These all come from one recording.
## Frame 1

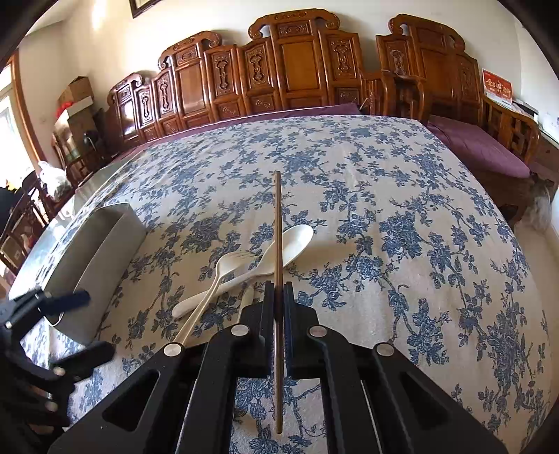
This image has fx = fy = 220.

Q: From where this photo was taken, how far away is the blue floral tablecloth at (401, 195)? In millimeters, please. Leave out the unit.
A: 245
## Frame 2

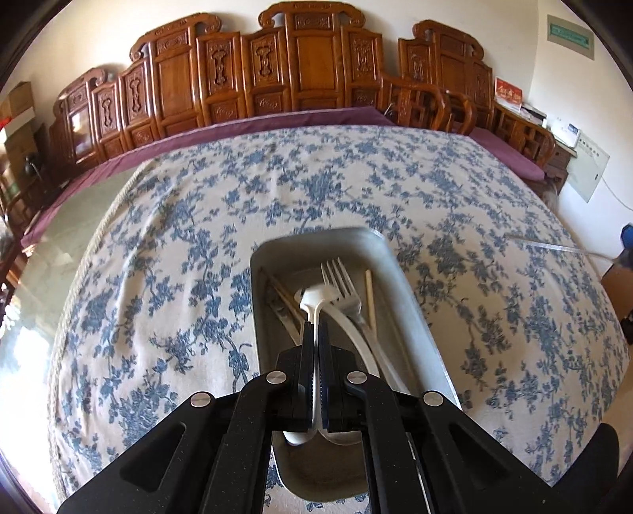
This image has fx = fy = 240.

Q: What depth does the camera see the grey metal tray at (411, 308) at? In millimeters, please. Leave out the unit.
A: 179
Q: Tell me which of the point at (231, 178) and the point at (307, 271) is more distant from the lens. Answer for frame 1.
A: point at (231, 178)
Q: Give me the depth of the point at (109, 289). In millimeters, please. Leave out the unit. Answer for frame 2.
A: 243
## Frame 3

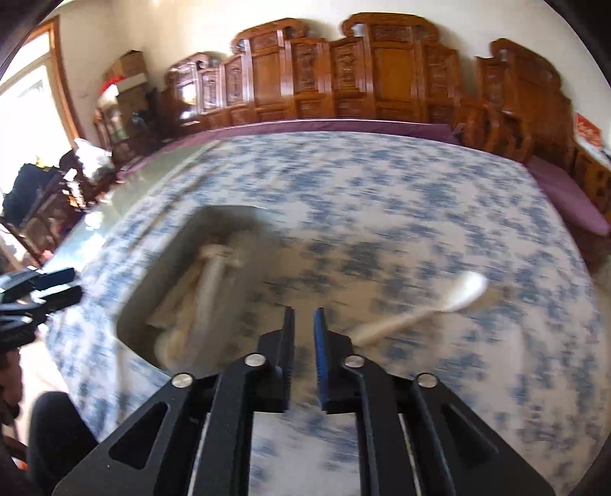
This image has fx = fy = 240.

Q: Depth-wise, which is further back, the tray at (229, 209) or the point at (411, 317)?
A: tray at (229, 209)
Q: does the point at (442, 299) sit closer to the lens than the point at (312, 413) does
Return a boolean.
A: False
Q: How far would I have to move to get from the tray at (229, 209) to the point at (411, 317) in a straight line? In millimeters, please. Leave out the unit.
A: 250
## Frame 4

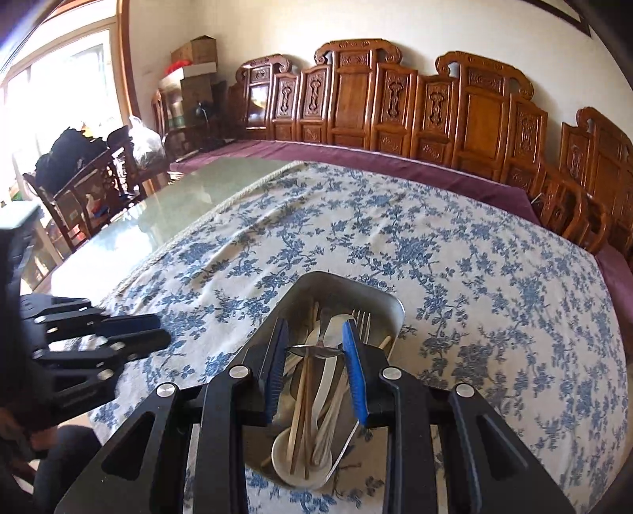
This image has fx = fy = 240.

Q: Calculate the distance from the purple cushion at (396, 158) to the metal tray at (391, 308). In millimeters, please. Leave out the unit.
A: 1041
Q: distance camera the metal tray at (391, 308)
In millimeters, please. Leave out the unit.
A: 247
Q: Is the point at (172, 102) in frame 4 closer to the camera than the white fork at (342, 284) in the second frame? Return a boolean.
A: False
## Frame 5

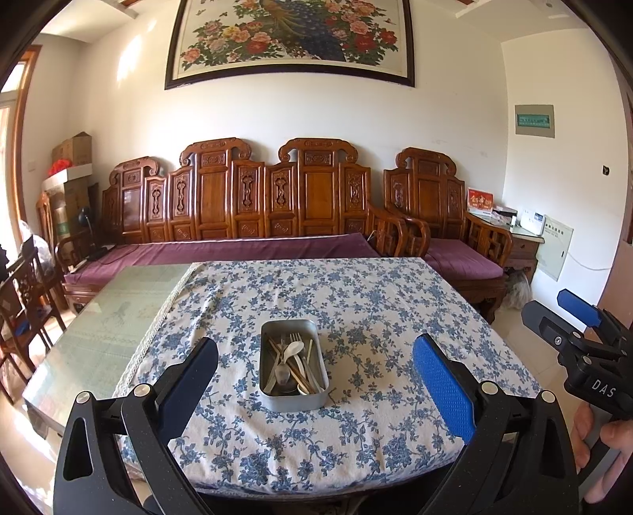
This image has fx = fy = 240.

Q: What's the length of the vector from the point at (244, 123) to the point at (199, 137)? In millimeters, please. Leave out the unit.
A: 331
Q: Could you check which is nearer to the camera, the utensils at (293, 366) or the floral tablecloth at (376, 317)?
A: utensils
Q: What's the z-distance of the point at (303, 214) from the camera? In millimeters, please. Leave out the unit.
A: 1561
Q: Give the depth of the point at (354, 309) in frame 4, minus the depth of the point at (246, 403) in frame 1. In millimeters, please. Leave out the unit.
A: 157
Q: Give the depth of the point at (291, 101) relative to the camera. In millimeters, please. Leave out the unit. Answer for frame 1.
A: 1040
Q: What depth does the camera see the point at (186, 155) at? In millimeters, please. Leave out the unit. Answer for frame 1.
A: 488
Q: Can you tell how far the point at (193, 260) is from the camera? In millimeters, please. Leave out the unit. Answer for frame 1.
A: 229
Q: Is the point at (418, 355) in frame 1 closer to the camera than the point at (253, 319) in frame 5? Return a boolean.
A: True
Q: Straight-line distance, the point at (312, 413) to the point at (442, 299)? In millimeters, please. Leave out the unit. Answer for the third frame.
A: 170
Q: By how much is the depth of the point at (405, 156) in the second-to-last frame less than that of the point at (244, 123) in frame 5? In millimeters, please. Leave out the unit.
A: 265
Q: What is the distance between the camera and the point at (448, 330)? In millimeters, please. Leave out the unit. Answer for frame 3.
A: 191
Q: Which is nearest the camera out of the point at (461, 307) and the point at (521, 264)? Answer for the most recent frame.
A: point at (461, 307)
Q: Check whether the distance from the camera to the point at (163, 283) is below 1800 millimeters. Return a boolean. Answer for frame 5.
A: True
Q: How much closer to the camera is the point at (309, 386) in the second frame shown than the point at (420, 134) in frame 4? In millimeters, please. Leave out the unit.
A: 927
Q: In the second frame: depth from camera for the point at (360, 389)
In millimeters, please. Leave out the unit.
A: 73
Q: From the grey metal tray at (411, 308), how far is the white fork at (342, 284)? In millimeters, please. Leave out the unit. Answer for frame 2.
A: 76
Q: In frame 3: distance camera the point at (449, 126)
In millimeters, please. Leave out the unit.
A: 873
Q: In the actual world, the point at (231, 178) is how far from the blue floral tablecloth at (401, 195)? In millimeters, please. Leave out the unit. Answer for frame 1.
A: 257
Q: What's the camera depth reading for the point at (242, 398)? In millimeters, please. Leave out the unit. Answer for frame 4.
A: 71
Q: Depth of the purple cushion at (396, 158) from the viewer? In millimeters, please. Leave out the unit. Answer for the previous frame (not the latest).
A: 1058
